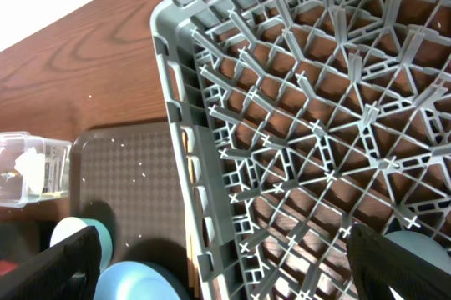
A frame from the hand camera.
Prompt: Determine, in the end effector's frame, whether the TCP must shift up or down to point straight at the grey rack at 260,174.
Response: The gripper should go down.

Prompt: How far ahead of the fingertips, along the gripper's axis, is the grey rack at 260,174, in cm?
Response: Still 25.4 cm.

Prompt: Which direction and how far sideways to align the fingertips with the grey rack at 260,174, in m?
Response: 0.046 m to the right, more or less.

